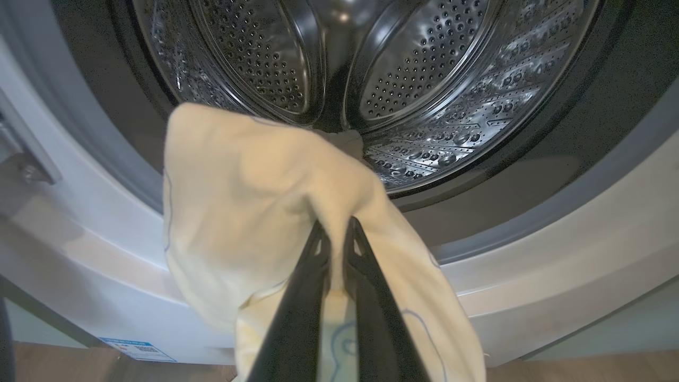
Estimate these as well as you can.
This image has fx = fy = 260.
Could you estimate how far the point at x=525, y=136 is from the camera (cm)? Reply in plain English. The point at x=525, y=136 sits about 19.9 cm away.
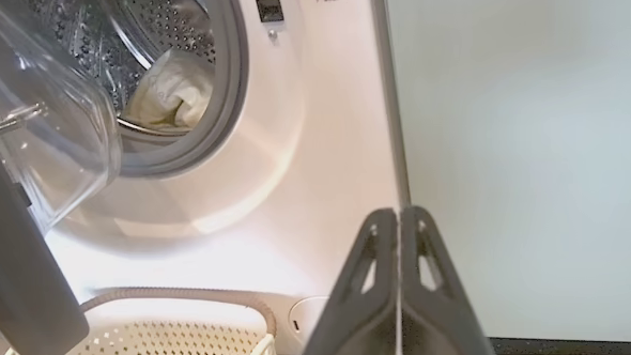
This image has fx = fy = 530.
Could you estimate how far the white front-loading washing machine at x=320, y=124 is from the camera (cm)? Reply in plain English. The white front-loading washing machine at x=320, y=124 sits about 50.8 cm away.
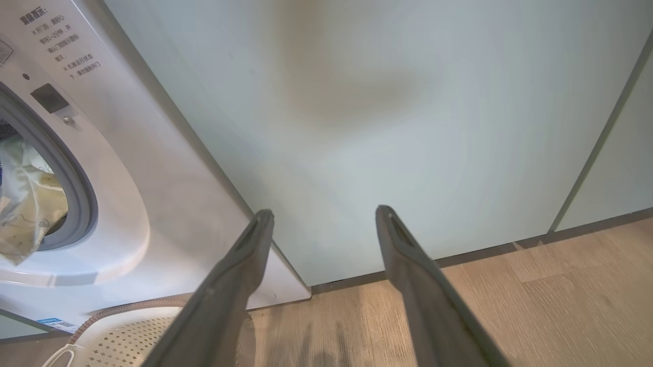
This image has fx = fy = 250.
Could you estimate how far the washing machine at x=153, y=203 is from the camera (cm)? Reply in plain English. The washing machine at x=153, y=203 sits about 27.7 cm away.
